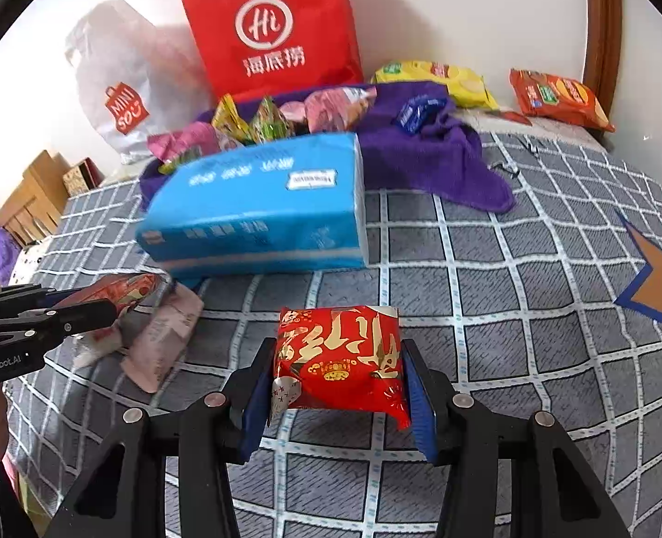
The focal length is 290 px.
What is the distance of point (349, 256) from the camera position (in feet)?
0.55

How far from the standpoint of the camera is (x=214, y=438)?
63 millimetres

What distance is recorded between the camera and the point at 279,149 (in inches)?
7.12

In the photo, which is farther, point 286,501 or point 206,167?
point 206,167

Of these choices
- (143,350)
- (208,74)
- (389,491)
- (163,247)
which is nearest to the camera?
(389,491)

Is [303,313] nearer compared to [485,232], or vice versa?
[303,313]

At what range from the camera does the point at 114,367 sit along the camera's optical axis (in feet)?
0.51

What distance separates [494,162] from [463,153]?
67mm

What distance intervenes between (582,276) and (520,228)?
0.06 meters

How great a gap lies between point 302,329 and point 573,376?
0.482 feet

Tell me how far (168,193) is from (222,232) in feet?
0.23

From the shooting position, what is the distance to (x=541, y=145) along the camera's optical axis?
0.24 metres

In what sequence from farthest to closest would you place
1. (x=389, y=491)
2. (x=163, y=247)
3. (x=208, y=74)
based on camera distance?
(x=208, y=74) > (x=163, y=247) > (x=389, y=491)

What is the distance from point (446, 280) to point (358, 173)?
3.27 inches

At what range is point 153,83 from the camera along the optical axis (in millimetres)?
311

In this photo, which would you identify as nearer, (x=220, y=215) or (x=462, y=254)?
(x=220, y=215)

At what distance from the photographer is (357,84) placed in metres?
0.33

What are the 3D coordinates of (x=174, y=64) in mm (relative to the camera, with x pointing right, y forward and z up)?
(-256, 325, 332)

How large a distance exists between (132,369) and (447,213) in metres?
0.25

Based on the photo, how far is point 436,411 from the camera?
70 millimetres

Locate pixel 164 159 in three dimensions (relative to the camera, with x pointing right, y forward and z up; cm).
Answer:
(-18.3, 25.8, 12.0)

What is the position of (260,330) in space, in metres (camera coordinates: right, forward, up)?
(-0.042, 0.164, -0.036)

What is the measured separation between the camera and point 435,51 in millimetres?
358
